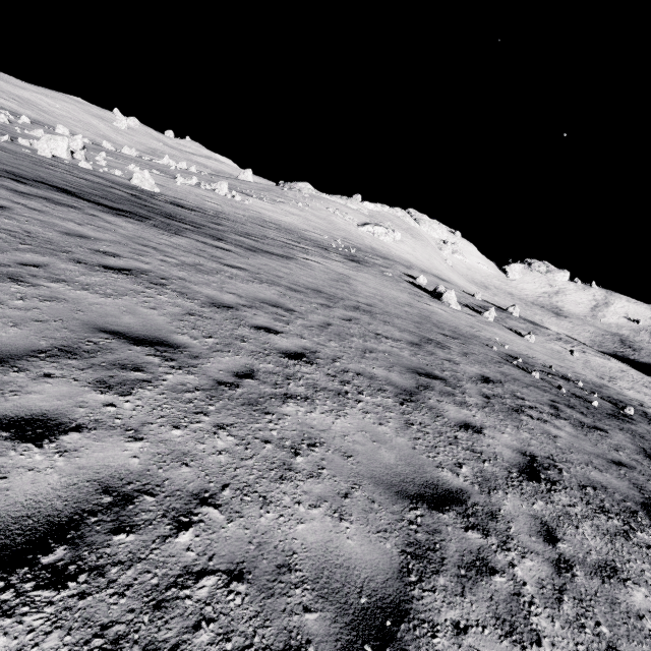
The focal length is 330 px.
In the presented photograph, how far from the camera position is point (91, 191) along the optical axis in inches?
553

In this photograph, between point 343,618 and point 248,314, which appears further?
point 248,314

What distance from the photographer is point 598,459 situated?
6.47 metres

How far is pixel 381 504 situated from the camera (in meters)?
3.21

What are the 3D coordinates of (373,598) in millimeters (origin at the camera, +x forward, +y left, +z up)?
(2334, -346, -1958)

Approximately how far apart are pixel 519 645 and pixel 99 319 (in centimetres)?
557

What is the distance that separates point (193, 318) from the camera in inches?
223

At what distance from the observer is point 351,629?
210 cm

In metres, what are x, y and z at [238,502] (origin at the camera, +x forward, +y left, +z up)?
(2.64, 0.71, -1.44)

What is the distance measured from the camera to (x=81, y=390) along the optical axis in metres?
3.15

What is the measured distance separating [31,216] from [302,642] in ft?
33.0

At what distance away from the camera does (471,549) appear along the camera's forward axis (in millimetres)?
3090

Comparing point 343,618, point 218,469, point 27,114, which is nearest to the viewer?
point 343,618

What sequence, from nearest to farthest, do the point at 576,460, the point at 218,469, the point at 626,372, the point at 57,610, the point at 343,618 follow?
1. the point at 57,610
2. the point at 343,618
3. the point at 218,469
4. the point at 576,460
5. the point at 626,372

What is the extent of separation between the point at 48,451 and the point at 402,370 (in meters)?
5.98

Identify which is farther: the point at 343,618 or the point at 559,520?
the point at 559,520

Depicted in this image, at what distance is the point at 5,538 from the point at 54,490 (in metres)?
0.35

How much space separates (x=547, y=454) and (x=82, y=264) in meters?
9.16

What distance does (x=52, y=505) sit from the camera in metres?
2.13

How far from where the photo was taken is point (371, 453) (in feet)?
12.8

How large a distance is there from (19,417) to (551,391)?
43.4 feet

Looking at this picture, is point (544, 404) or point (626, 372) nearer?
point (544, 404)

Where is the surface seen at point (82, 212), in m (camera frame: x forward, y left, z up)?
(10.05, 7.49, 3.50)
